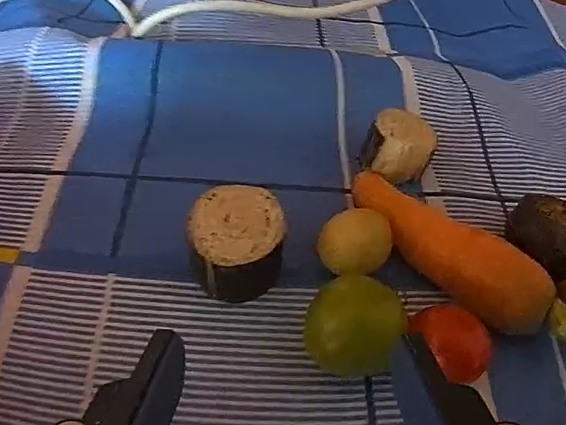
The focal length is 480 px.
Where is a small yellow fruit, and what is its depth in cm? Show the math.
Location: (355, 239)
Endpoints: (317, 242), (393, 242)
Size in the image = 393 - 317 = 76 px
Physical size ≈ 2.9 cm
Distance = focal length × physical size / size in the image = 480 × 2.9 / 76 = 18.3 cm
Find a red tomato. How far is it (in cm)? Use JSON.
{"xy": [458, 340], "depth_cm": 14.6}
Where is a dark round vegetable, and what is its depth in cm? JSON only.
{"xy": [550, 233], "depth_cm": 18.0}
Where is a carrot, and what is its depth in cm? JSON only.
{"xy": [454, 256], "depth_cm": 16.9}
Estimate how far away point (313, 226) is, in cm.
19.8
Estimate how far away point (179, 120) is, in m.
0.231
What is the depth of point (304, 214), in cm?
20.2
